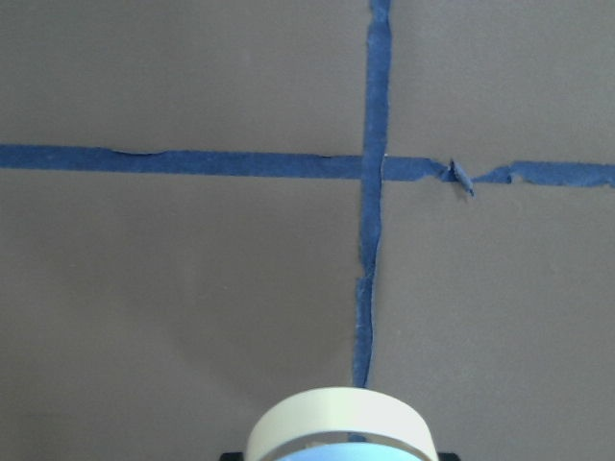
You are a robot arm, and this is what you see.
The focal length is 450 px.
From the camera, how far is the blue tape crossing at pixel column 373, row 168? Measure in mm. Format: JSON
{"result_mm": 190}

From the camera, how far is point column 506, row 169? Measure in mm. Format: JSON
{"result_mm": 191}

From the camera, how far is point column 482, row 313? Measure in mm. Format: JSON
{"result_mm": 197}

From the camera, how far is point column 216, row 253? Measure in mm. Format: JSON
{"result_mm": 194}

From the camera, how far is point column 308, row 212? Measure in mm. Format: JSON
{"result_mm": 192}

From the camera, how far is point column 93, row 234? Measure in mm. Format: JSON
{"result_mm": 192}

